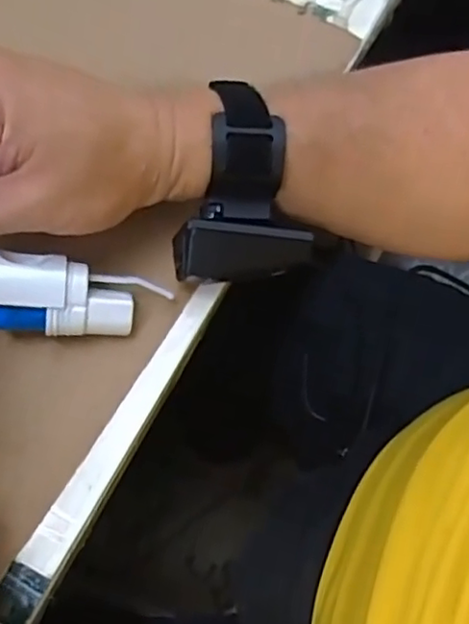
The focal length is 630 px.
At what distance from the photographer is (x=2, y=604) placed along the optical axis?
286 millimetres

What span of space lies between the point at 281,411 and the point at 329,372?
22.2cm

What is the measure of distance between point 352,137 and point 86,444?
0.651 feet

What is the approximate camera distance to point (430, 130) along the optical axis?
0.31m

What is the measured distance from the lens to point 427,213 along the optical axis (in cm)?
32.3

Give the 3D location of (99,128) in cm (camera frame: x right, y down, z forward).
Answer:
(-5.8, -7.7, 27.2)

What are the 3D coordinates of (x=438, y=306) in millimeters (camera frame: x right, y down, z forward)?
(165, -2, 520)

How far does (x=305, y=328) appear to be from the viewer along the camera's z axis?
50.8cm

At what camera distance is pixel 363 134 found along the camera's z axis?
30.7 centimetres

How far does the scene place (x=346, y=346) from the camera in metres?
0.51

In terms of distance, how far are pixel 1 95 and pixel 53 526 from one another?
19.6 centimetres

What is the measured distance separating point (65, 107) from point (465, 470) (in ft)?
0.82

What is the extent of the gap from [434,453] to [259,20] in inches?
11.49

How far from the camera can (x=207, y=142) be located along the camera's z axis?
0.30m

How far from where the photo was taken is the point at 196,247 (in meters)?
0.32

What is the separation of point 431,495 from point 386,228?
0.14 m

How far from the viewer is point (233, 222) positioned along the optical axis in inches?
12.61

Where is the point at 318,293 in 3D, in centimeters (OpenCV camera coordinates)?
(6.6, -1.2, 50.2)
